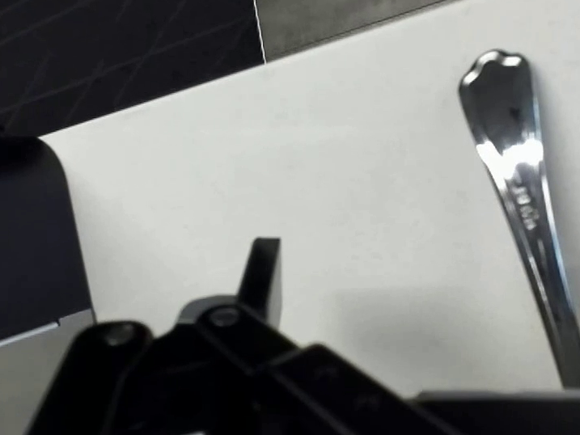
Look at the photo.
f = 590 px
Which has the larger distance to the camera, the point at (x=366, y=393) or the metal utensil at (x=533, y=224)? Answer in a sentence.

Of the point at (x=366, y=393) and the metal utensil at (x=533, y=224), the one with the larger depth is the metal utensil at (x=533, y=224).

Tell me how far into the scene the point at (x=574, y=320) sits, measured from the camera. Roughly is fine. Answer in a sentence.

From the lens, the point at (x=574, y=320) is about 6 inches away.

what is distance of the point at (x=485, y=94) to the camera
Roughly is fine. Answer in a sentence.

The point at (x=485, y=94) sits 6 inches from the camera.

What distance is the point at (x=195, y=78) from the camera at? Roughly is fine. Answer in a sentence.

The z-distance from the camera to the point at (x=195, y=78) is 57 inches.

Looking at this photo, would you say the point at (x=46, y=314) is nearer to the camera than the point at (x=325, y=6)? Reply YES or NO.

YES.

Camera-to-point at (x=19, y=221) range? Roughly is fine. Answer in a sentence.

The picture puts the point at (x=19, y=221) at a depth of 10 inches.

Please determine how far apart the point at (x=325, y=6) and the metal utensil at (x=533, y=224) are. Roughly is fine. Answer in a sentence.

Taking depth into account, the point at (x=325, y=6) and the metal utensil at (x=533, y=224) are 44 inches apart.

